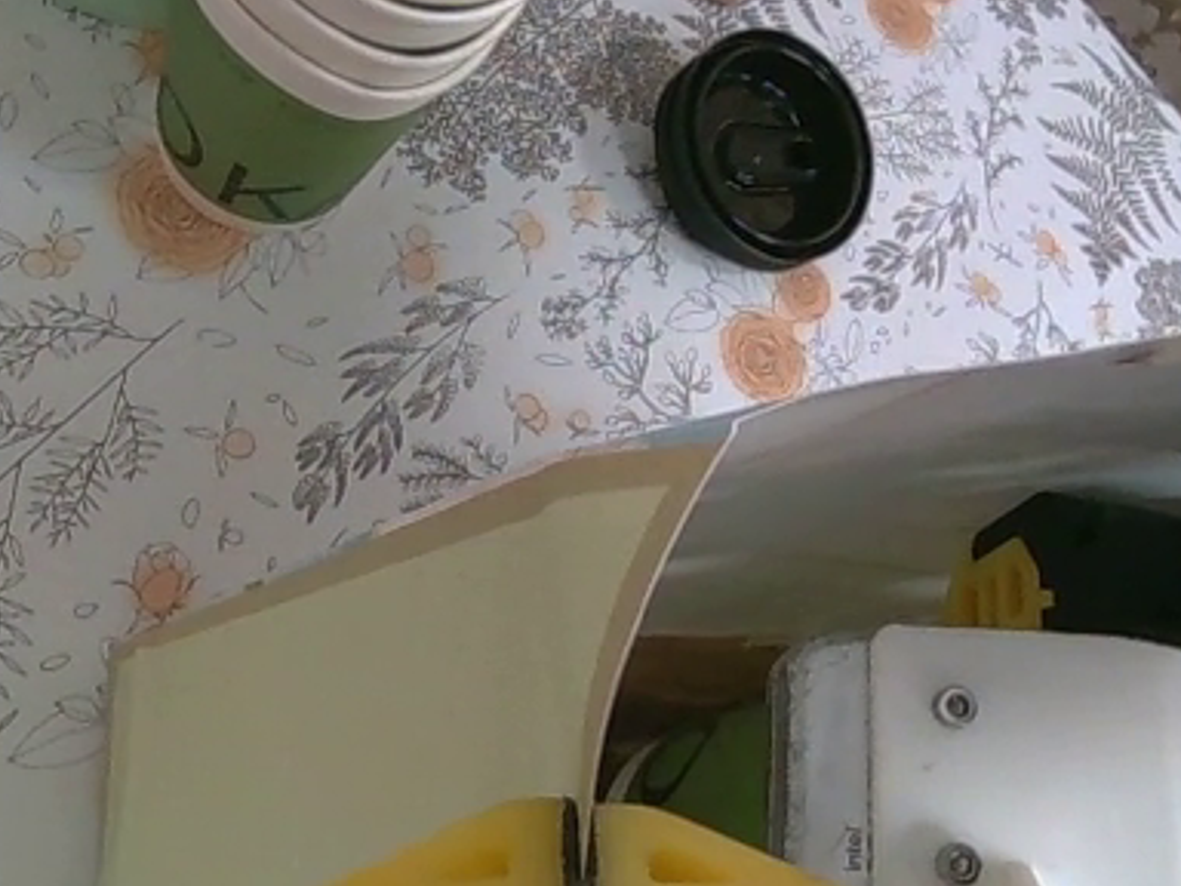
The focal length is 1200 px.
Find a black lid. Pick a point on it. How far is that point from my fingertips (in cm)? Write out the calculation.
Where the fingertips would meet: at (577, 864), depth ≈ 9.4 cm
Black lid: at (761, 124), depth ≈ 47.0 cm
Forward = object depth - fingertip depth = 47.0 - 9.4 = 37.6 cm
Right of the fingertips ≈ 7.9 cm
Down from the fingertips ≈ -15.3 cm
Straight-line distance = √(forward² + right² + down²) = √(37.6² + 7.9² + (-15.3)²) = 41.4 cm
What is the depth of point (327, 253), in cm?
39.3
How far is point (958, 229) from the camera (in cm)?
54.3
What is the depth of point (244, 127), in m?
0.318
